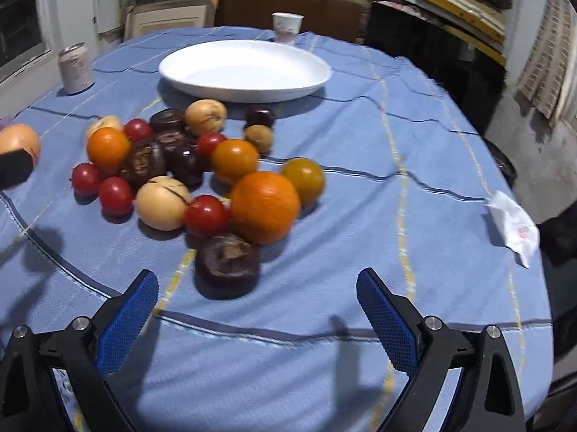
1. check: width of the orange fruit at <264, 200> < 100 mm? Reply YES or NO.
YES.
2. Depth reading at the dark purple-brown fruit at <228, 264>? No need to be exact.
~138 mm.
